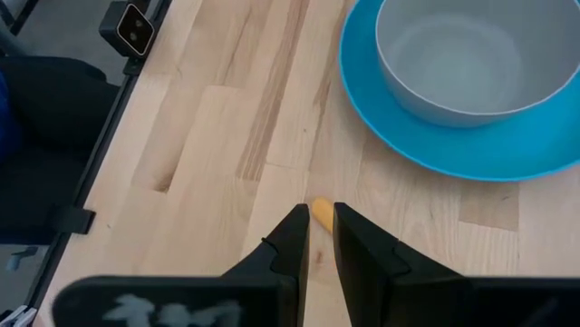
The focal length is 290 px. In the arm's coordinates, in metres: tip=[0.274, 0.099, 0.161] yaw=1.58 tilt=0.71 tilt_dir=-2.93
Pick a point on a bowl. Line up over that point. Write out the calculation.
Bowl: at (480, 57)
Where the gripper would land: (334, 245)
Gap right in the picture ≈ 0.154 m
Gap up in the picture ≈ 0.179 m
Picture right, in the arm's axes = (cos(yaw), sin(yaw)) = (cos(1.58), sin(1.58)) = (-0.009, 1.000)
Picture up, in the arm's axes = (-sin(yaw), cos(yaw)) = (-1.000, -0.009)
Move = gap right × picture right + gap up × picture up = 0.154 × (-0.009, 1.000) + 0.179 × (-1.000, -0.009) = (-0.180, 0.152) m
New position = tip + move = (0.274, 0.099) + (-0.180, 0.152) = (0.094, 0.251) m
Distance to move = √((-0.180)² + 0.152²) = 0.236 m
Lined up before the move (within 0.02 m)? 0.236 ≥ 0.02, so no
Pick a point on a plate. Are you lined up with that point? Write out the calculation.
Plate: at (522, 148)
Where the gripper would land: (334, 245)
Gap right in the picture ≈ 0.168 m
Gap up in the picture ≈ 0.079 m
Picture right, in the arm's axes = (cos(yaw), sin(yaw)) = (cos(1.58), sin(1.58)) = (-0.009, 1.000)
Picture up, in the arm's axes = (-sin(yaw), cos(yaw)) = (-1.000, -0.009)
Move = gap right × picture right + gap up × picture up = 0.168 × (-0.009, 1.000) + 0.079 × (-1.000, -0.009) = (-0.081, 0.167) m
New position = tip + move = (0.274, 0.099) + (-0.081, 0.167) = (0.193, 0.266) m
Distance to move = √((-0.081)² + 0.167²) = 0.186 m
Lined up (within 0.02 m)? 0.186 ≥ 0.02, so no
